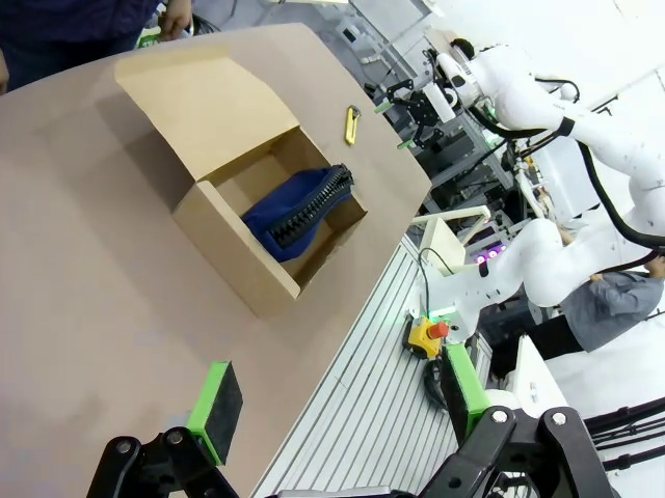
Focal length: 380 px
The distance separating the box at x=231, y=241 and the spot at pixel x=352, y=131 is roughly 20.2 in.
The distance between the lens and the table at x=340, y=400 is 27.5 in.
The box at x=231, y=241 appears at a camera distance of 17.0 in.
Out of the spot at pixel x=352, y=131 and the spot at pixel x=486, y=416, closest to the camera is the spot at pixel x=486, y=416.
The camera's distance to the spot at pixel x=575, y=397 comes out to 88.7 in.
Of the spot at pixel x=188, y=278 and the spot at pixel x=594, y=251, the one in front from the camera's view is the spot at pixel x=188, y=278.
